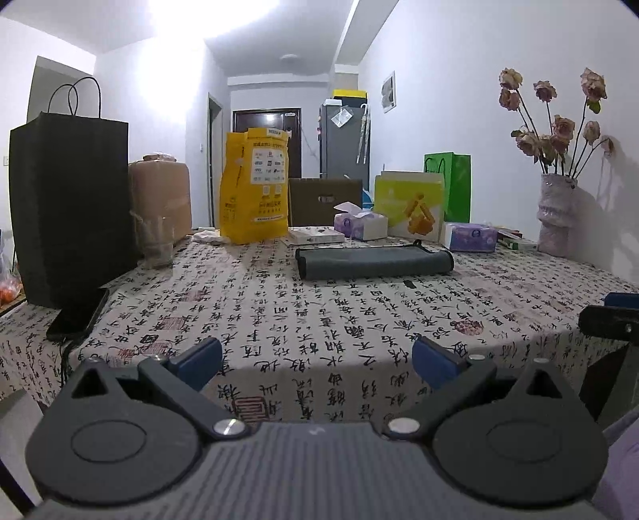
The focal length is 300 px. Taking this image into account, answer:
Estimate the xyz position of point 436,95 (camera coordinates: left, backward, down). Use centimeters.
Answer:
(-74.0, -154.0, -107.3)

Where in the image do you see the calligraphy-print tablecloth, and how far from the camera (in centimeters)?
[303,320], 36.7 centimeters

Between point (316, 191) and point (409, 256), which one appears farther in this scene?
point (316, 191)

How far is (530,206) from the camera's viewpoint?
0.914 m

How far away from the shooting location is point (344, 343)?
315 millimetres

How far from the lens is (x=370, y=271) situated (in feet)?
1.696

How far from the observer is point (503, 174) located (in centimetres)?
105.6

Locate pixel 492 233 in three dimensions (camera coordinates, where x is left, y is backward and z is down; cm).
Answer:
(-44.7, -67.1, -8.6)

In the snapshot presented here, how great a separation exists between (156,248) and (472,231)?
0.745 metres

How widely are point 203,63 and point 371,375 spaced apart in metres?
3.947

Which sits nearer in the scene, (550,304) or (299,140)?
(550,304)

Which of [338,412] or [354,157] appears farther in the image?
[354,157]

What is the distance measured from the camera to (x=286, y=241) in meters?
0.778

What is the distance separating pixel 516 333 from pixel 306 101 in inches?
204.13

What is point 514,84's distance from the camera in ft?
1.974

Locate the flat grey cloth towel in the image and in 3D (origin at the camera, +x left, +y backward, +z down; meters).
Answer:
(373,262), at (-0.097, -0.518, -0.008)

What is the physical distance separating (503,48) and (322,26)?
8.602ft

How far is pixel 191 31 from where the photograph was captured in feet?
7.533

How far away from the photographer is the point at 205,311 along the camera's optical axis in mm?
383
